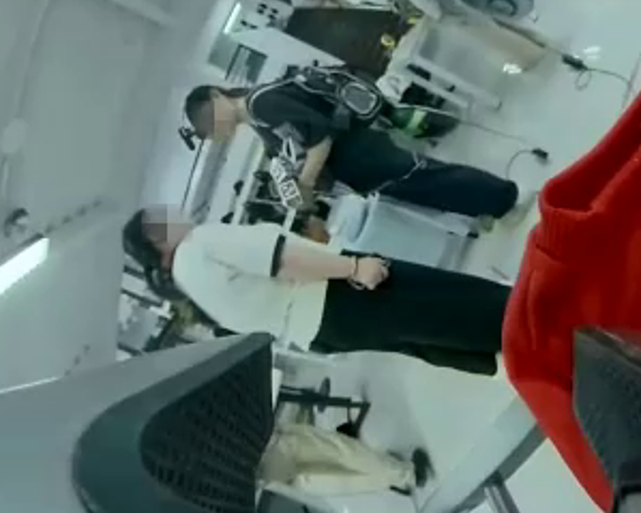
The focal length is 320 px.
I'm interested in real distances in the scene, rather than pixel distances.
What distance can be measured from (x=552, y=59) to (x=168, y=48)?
3.425m

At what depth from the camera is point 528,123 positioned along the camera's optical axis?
1.488 meters

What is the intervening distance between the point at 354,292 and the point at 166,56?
3.236m

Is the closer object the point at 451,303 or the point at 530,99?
the point at 451,303

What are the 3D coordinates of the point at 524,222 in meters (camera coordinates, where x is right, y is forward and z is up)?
(0.976, 1.375, 0.133)

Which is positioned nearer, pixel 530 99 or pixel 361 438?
pixel 530 99

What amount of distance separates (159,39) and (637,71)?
3846 mm

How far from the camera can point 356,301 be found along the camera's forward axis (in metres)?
1.037

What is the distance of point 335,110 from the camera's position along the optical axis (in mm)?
1206

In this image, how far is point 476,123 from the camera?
212.8 cm

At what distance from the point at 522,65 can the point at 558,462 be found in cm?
219.3

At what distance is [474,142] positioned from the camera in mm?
2088

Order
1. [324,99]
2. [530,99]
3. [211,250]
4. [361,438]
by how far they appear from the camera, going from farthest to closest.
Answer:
[361,438], [530,99], [324,99], [211,250]

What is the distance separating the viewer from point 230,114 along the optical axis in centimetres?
127.6

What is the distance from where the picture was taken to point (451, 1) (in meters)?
1.218

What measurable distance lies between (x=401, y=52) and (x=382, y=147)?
3.965ft

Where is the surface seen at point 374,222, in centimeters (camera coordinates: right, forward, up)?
(26.8, 166.5, 17.1)

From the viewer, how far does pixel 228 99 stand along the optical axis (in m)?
1.260

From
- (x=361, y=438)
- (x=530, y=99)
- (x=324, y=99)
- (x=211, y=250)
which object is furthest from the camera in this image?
(x=361, y=438)

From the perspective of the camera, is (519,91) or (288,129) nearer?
(288,129)

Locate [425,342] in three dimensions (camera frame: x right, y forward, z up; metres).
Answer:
(0.351, 1.123, -0.313)

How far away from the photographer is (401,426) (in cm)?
206.7

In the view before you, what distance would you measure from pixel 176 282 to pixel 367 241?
0.971m
